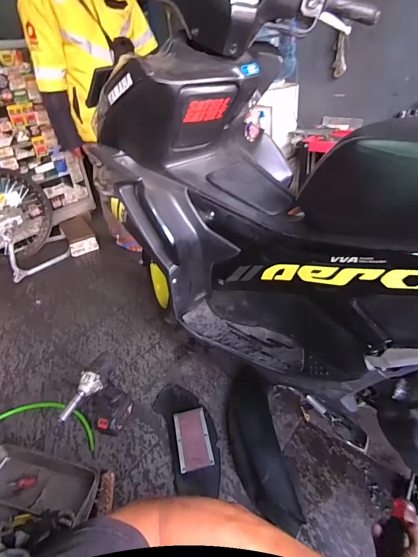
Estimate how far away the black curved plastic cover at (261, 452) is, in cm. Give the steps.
Edge pixels: (243, 367), (294, 537)
Actual span ≈ 46.8 cm
Span in pixels = √((294 - 243)² + (537 - 367)²) = 177 px
Focal length ≈ 320 px
Depth = focal length × actual span / span in pixels = 320 × 46.8 / 177 = 84.6 cm
